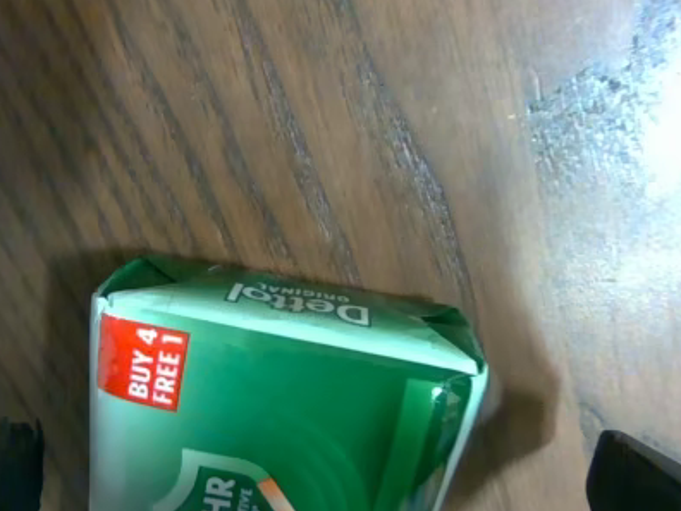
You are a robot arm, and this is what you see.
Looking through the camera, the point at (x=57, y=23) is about 8 centimeters away.
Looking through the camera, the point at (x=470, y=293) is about 10 centimeters away.
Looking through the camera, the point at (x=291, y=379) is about 7 centimeters away.
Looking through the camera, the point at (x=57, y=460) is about 11 centimeters away.
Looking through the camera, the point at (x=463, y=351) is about 8 centimeters away.
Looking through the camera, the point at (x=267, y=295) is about 8 centimeters away.
